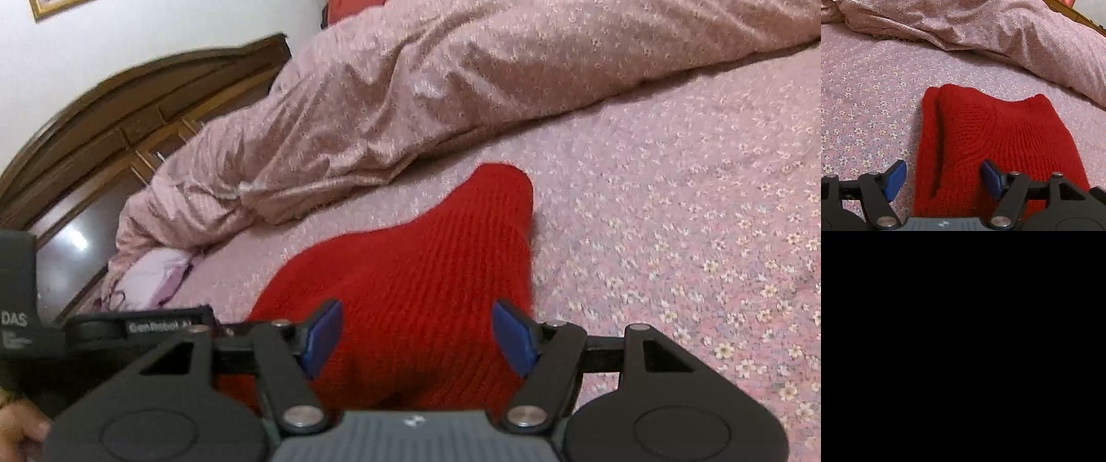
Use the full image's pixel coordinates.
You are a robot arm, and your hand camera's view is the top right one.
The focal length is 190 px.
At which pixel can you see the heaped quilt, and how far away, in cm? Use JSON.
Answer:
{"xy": [944, 8], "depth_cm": 44.2}

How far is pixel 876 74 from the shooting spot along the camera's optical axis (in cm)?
33.3

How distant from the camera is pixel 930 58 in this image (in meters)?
0.426

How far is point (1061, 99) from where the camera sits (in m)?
0.493

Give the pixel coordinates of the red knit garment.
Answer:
(986, 143)

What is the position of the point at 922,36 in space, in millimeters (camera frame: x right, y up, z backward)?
(-97, 196, -441)

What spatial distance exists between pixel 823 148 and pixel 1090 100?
0.732 m

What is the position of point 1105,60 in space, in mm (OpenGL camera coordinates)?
(514, 196, -537)

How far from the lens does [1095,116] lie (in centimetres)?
50.9

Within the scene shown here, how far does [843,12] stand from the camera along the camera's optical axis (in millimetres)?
391

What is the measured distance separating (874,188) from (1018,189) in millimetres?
68

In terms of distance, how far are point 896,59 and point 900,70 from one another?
4.2 cm

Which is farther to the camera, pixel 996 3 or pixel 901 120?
pixel 996 3

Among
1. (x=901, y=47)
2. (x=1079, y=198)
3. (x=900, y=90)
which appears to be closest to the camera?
(x=1079, y=198)

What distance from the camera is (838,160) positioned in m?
0.191

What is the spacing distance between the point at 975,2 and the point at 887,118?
38.2 cm

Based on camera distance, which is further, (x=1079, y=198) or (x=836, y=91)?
(x=836, y=91)

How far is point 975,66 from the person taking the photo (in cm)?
45.9

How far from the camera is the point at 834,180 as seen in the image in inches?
3.08
